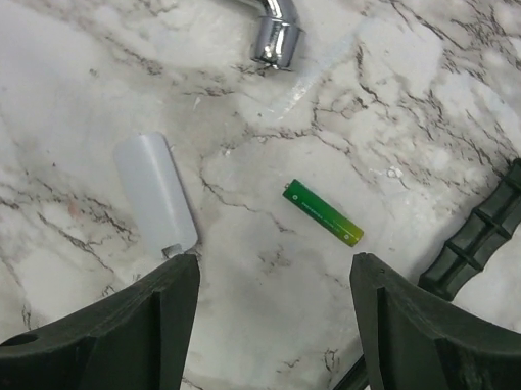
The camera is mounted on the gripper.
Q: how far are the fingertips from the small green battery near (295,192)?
2.1in
